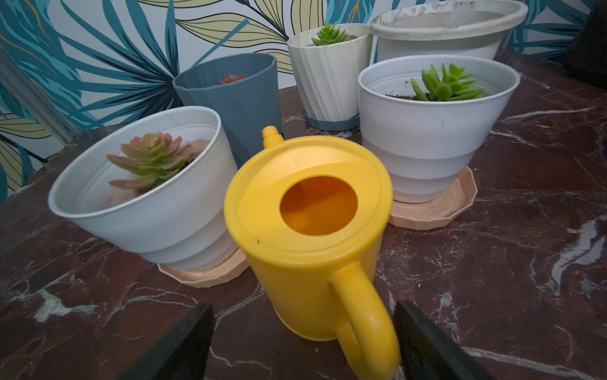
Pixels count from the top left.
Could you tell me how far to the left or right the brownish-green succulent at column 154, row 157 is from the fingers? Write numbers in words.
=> Left twelve centimetres
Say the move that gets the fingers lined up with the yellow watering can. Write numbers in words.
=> Right one centimetre / up three centimetres
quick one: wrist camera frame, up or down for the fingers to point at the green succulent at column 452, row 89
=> Up
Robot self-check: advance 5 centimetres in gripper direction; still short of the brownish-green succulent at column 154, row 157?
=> Yes
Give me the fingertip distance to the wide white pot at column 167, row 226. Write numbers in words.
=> Eleven centimetres
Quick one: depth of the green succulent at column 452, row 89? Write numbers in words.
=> Nineteen centimetres
